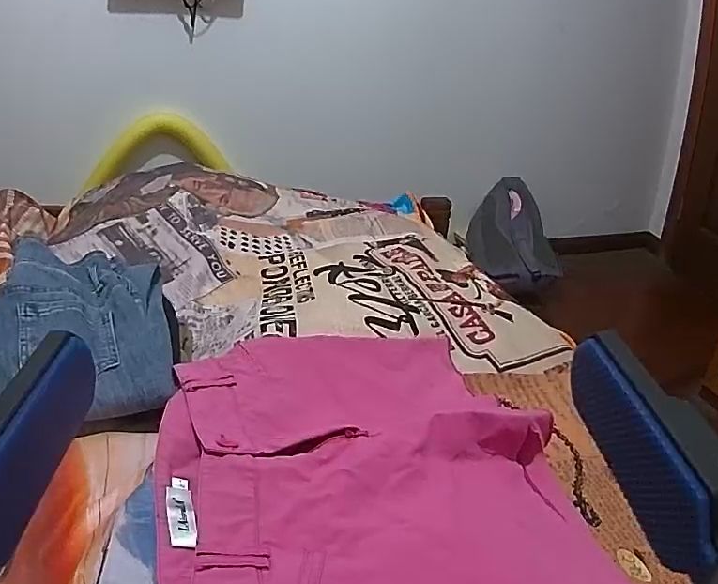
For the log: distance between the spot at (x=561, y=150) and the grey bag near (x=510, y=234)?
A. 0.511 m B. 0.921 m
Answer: A
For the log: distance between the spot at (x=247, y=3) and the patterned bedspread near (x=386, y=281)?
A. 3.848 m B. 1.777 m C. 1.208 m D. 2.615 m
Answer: C
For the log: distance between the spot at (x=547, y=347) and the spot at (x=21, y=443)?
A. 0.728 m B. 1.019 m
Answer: A
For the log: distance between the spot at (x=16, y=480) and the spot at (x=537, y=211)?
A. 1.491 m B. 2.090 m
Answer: B
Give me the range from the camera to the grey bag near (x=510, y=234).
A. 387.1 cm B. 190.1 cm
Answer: B
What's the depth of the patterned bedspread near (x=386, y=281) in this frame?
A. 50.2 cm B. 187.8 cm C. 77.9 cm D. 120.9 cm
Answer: C
